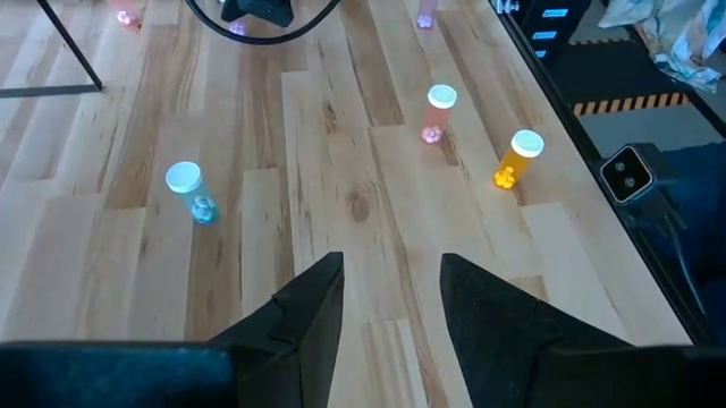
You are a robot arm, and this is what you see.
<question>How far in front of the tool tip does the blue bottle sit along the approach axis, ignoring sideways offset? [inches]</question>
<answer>7.1 inches</answer>
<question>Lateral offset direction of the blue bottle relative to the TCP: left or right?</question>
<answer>left</answer>
